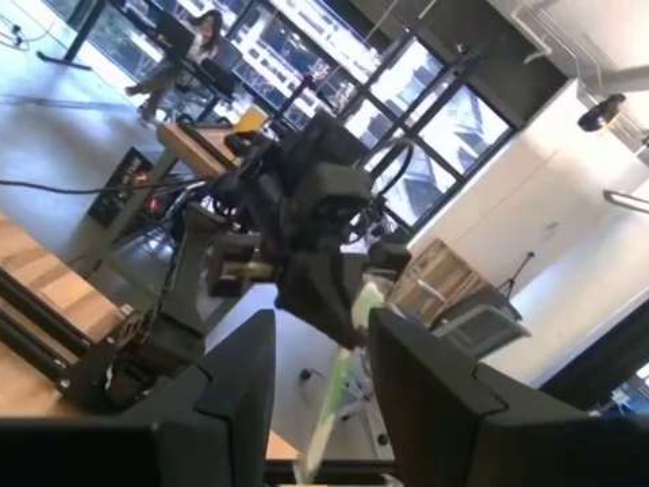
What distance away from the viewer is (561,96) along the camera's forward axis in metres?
3.907

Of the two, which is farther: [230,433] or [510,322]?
[510,322]

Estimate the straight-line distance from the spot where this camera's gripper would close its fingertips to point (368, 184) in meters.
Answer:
0.267

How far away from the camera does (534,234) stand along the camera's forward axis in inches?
157.36

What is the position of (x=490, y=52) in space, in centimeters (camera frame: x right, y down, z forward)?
(142.0, -165.5, 391.8)

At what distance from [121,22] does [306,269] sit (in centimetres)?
433.6

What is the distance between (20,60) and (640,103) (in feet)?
16.440

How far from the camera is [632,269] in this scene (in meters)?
3.746

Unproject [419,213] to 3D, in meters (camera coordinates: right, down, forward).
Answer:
(0.861, -0.279, 4.116)

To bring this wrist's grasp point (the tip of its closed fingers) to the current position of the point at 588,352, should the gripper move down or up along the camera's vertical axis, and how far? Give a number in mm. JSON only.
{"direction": "down", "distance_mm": 91}

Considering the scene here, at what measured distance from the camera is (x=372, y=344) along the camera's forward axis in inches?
4.06

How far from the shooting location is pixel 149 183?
1.751 m

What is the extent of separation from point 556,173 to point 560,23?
119.3 cm

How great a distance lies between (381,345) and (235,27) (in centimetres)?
393.0

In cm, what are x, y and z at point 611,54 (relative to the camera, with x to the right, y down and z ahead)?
(222.5, -146.9, 360.1)

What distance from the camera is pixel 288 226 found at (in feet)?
1.196

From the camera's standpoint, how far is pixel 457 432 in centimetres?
6.5

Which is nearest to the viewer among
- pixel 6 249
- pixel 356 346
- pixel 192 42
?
pixel 356 346

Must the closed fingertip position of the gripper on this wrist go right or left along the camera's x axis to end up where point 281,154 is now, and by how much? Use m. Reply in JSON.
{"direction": "left", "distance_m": 0.044}

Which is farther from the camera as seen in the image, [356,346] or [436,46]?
[436,46]

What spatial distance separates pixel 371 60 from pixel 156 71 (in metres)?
1.828

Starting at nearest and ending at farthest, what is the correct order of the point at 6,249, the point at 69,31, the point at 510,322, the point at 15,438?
the point at 15,438, the point at 6,249, the point at 510,322, the point at 69,31

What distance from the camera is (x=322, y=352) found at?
3089 millimetres

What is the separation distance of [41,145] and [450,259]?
3373 mm

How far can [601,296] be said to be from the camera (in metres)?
3.792

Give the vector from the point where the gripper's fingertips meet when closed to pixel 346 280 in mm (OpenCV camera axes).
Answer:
(16, 9, 241)

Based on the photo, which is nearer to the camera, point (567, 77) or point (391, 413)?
point (391, 413)
